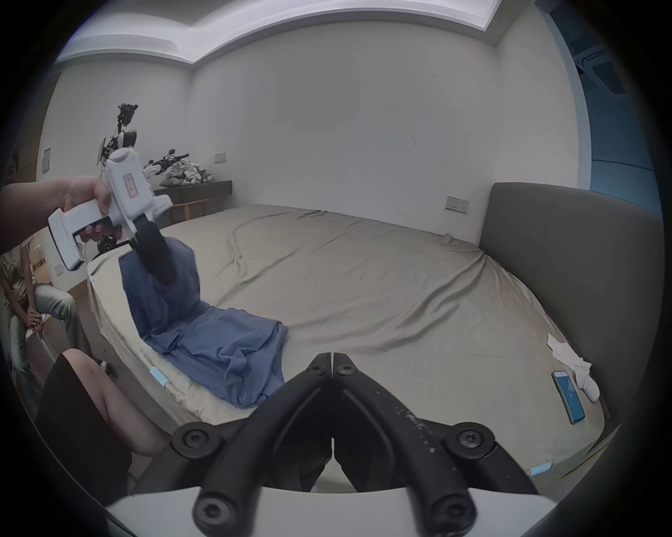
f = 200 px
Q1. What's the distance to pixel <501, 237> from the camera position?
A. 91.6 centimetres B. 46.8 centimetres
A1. A

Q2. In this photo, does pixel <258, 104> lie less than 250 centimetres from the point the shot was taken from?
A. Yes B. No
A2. A

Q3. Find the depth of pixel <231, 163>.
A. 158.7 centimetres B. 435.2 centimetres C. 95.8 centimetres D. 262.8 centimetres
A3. A

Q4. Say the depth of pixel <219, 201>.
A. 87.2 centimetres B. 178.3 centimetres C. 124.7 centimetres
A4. B

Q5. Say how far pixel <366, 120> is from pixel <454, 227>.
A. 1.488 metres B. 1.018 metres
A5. B

